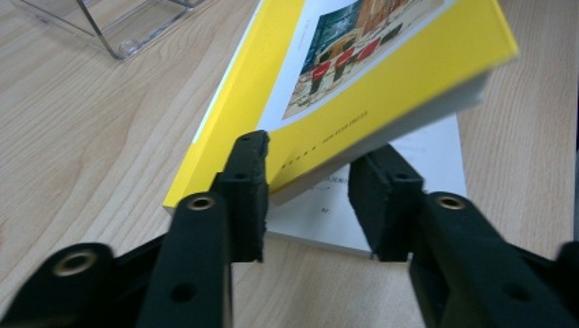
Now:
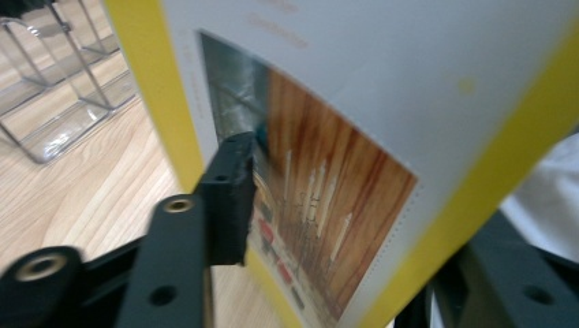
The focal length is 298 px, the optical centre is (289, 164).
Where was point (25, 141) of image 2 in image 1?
[99, 37]
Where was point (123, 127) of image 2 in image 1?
[202, 27]
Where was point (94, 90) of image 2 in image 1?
out of view
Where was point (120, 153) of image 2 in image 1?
[202, 54]
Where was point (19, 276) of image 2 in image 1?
on the gripper
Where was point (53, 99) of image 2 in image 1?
out of view
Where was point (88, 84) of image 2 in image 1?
out of view
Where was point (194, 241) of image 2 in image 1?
on the gripper
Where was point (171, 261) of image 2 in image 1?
on the gripper
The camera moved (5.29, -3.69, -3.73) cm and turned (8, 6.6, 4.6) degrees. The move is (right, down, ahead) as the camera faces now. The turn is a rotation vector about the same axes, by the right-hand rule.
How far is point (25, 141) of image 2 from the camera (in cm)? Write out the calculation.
Match in image 1: (99, 37)
Lens distortion: small
Corrected for the turn = (99, 37) rotated by (-8, -6.6, -4.6) degrees = (49, 92)
Disparity in y = 92 - 141 = -49 px
Pixels from centre = 92 - 164 = -72 px
Depth = (focal length * move down - pixels from centre * move ahead) / disparity = (298 * (-3.69) - (-72) * (-3.73)) / (-49) = (-1099.62 - 268.56) / (-49) = -1368.18 / (-49) = 27.9 cm
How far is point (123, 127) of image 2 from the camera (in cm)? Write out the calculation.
Match in image 1: (202, 27)
Lens distortion: small
Corrected for the turn = (202, 27) rotated by (-8, -6.6, -4.6) degrees = (160, 79)
Disparity in y = 79 - 127 = -48 px
Pixels from centre = 79 - 164 = -85 px
Depth = (focal length * move down - pixels from centre * move ahead) / disparity = (298 * (-3.69) - (-85) * (-3.73)) / (-48) = (-1099.62 - 317.05) / (-48) = -1416.67 / (-48) = 29.5 cm
